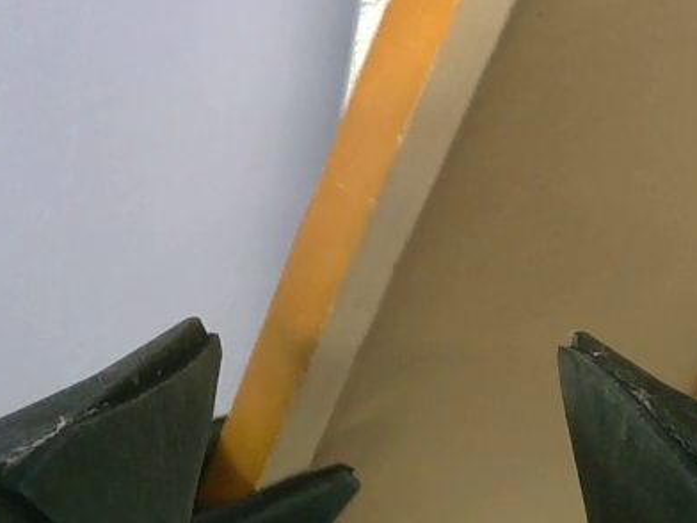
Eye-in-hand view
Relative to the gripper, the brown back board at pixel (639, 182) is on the right.
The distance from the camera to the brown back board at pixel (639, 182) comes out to 23.9 centimetres.
